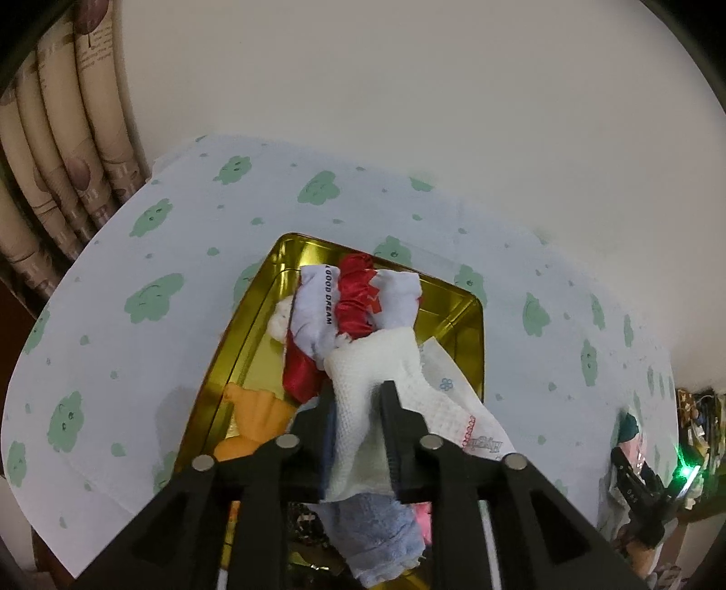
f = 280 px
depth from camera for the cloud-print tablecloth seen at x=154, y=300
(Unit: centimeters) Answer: ~20.7 centimeters
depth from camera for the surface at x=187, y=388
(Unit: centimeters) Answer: ~18.0 centimeters
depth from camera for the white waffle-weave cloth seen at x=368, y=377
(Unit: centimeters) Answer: ~12.0 centimeters
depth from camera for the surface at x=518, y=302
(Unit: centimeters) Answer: ~29.6 centimeters
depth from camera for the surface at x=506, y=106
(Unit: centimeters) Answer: ~23.5 centimeters
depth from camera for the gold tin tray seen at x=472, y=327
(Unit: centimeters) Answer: ~22.0 centimeters
